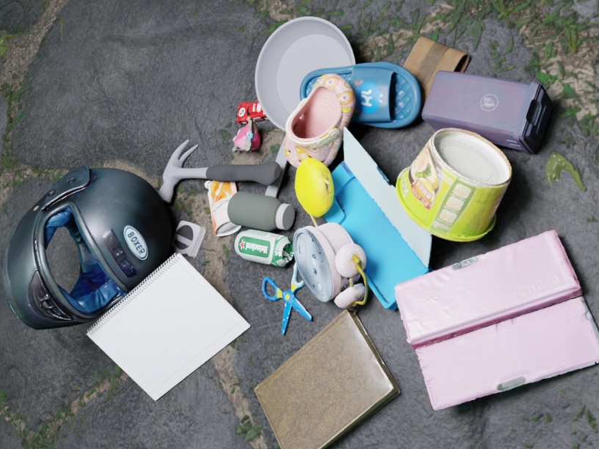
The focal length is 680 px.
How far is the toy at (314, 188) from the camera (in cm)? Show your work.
Opposite edges: (307, 157), (320, 217)
Real size ≈ 9.7 cm
Size in pixels = √((320 − 307)² + (217 − 157)²) = 61 px
Distance from the camera = focal length × real size ÷ size in pixels = 680 × 9.7 ÷ 61 = 108.1 cm
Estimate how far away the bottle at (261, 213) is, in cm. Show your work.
Opposite edges: (227, 204), (294, 220)
Real size ≈ 11.8 cm
Size in pixels = √((294 − 227)² + (220 − 204)²) = 69 px
Distance from the camera = focal length × real size ÷ size in pixels = 680 × 11.8 ÷ 69 = 116.3 cm
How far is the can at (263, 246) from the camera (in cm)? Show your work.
Opposite edges: (234, 242), (293, 253)
Real size ≈ 10.2 cm
Size in pixels = √((293 − 234)² + (253 − 242)²) = 60 px
Distance from the camera = focal length × real size ÷ size in pixels = 680 × 10.2 ÷ 60 = 115.6 cm
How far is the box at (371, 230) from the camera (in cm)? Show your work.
Opposite edges: (346, 130), (394, 309)
Real size ≈ 28.2 cm
Size in pixels = √((394 − 346)² + (309 − 130)²) = 185 px
Distance from the camera = focal length × real size ÷ size in pixels = 680 × 28.2 ÷ 185 = 103.7 cm
